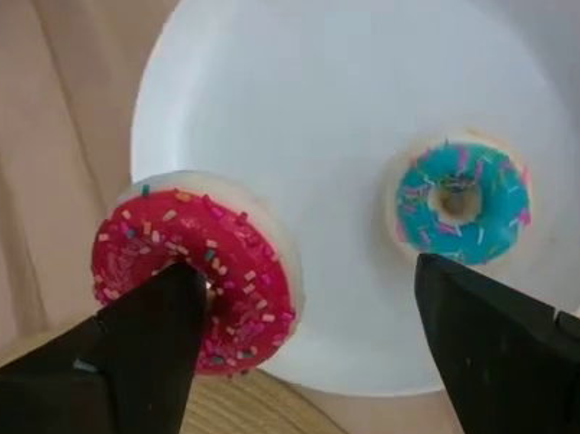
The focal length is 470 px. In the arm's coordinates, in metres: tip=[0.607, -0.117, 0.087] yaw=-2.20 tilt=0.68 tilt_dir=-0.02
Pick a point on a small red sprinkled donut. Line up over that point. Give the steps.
Small red sprinkled donut: pixel (186, 218)
Where the gripper would land: (320, 279)
Gap right in the picture ≈ -0.017 m
Gap up in the picture ≈ 0.011 m
Picture right, in the arm's axes = (cos(yaw), sin(yaw)) = (cos(-2.20), sin(-2.20)) = (-0.589, -0.808)
Picture up, in the arm's axes = (-sin(yaw), cos(yaw)) = (0.808, -0.589)
Move = gap right × picture right + gap up × picture up = -0.017 × (-0.589, -0.808) + 0.011 × (0.808, -0.589) = (0.019, 0.007) m
Goal = tip + move = (0.607, -0.117) + (0.019, 0.007) = (0.626, -0.110) m
Length of the move = √(0.019² + 0.007²) = 0.02025 m
Lined up before moving (within 0.02 m)? 0.02025 ≥ 0.02, so no
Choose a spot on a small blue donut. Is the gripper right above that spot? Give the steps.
Small blue donut: pixel (459, 166)
Where the gripper would land: (320, 279)
Gap right in the picture ≈ 0.028 m
Gap up in the picture ≈ 0.038 m
Picture right, in the arm's axes = (cos(yaw), sin(yaw)) = (cos(-2.20), sin(-2.20)) = (-0.589, -0.808)
Picture up, in the arm's axes = (-sin(yaw), cos(yaw)) = (0.808, -0.589)
Move = gap right × picture right + gap up × picture up = 0.028 × (-0.589, -0.808) + 0.038 × (0.808, -0.589) = (0.014, -0.045) m
Goal = tip + move = (0.607, -0.117) + (0.014, -0.045) = (0.621, -0.162) m
Length of the move = √(0.014² + (-0.045)²) = 0.047 m
Lined up (within 0.02 m)? 0.047 ≥ 0.02, so no
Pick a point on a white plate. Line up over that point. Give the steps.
White plate: pixel (346, 48)
Where the gripper would land: (320, 279)
Gap right in the picture ≈ -0.014 m, after correcting for the viewing angle (in raw pixels, the point is right of the landing spot)
Gap up in the picture ≈ 0.097 m
Picture right, in the arm's axes = (cos(yaw), sin(yaw)) = (cos(-2.20), sin(-2.20)) = (-0.589, -0.808)
Picture up, in the arm's axes = (-sin(yaw), cos(yaw)) = (0.808, -0.589)
Move = gap right × picture right + gap up × picture up = -0.014 × (-0.589, -0.808) + 0.097 × (0.808, -0.589) = (0.087, -0.046) m
Goal = tip + move = (0.607, -0.117) + (0.087, -0.046) = (0.694, -0.163) m
Length of the move = √(0.087² + (-0.046)²) = 0.098 m
Lined up before moving (within 0.02 m)? 0.098 ≥ 0.02, so no
